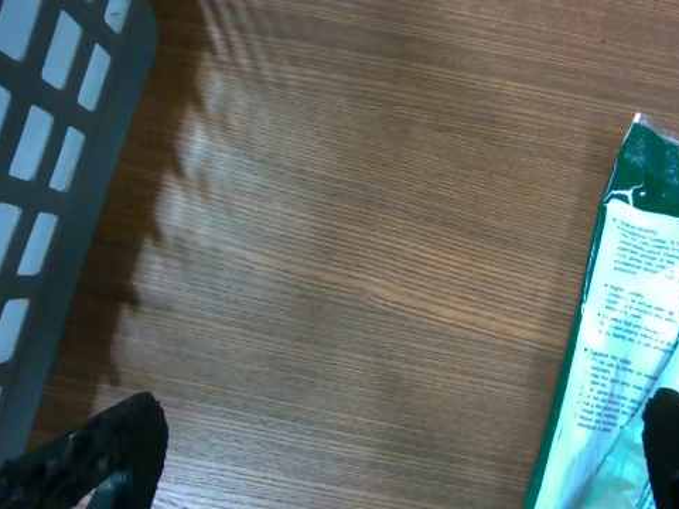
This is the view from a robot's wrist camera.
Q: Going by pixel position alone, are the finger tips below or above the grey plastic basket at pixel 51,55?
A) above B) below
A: B) below
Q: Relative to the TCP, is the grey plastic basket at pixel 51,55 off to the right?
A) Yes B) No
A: B) No
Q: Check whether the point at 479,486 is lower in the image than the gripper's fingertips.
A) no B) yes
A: B) yes
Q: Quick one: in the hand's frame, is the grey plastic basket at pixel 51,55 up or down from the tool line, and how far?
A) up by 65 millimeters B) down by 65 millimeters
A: A) up by 65 millimeters
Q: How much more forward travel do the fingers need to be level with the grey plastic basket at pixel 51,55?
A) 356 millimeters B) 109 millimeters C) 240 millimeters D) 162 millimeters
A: B) 109 millimeters
